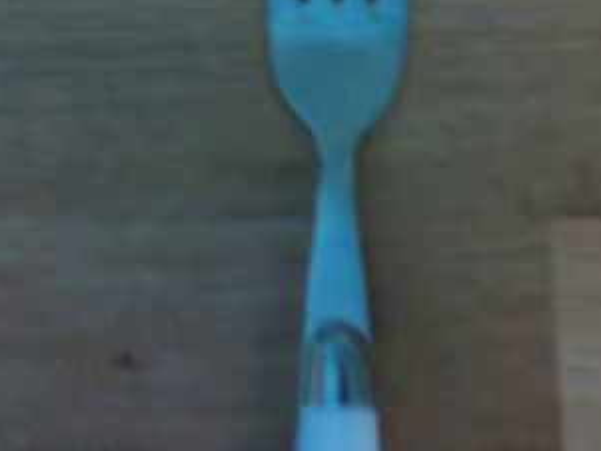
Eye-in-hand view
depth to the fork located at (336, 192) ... 22.0 cm
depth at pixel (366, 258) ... 22.1 cm
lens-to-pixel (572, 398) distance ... 21.4 cm
